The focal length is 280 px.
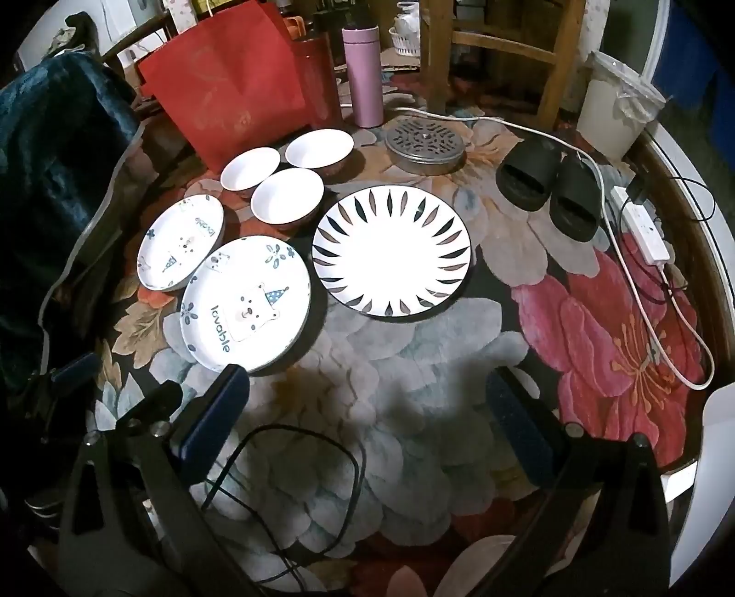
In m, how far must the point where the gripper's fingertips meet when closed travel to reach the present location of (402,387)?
0.19

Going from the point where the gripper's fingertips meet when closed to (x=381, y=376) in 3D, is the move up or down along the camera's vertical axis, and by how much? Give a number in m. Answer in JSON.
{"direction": "down", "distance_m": 0.057}

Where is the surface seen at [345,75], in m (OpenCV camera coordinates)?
(-0.052, -0.641, 0.652)

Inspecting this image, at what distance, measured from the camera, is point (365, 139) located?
49.1cm

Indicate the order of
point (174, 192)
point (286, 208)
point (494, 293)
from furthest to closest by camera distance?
1. point (174, 192)
2. point (286, 208)
3. point (494, 293)

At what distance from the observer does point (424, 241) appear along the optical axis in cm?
37.1

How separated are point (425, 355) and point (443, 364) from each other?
0.080ft

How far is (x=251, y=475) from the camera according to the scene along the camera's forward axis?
0.858ft

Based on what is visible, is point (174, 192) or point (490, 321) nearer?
point (490, 321)

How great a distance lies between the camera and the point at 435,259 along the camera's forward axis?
0.36 metres

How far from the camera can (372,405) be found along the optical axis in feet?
0.96

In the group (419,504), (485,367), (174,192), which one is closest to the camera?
(419,504)

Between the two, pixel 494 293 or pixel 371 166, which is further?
pixel 371 166

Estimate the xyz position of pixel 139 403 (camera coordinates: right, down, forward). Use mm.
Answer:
(-118, 59, 106)

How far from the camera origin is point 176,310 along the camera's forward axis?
364 millimetres

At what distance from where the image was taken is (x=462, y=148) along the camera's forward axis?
0.41 metres

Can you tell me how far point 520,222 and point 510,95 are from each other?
516mm

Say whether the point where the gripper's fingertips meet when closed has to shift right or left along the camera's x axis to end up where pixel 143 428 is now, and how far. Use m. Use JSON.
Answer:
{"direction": "left", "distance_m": 0.104}

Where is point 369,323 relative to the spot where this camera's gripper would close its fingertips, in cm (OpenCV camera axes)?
(0.6, 0.1, 20.5)

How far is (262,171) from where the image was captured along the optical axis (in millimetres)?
440

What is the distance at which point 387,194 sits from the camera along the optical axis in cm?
39.0

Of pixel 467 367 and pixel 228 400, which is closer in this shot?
pixel 228 400

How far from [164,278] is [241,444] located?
29.2 centimetres

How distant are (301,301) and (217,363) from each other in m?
0.13

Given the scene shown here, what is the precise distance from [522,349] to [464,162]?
0.34 metres

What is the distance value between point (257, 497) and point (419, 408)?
22.0 centimetres

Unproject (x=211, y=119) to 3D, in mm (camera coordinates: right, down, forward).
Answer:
(-271, -309, 382)
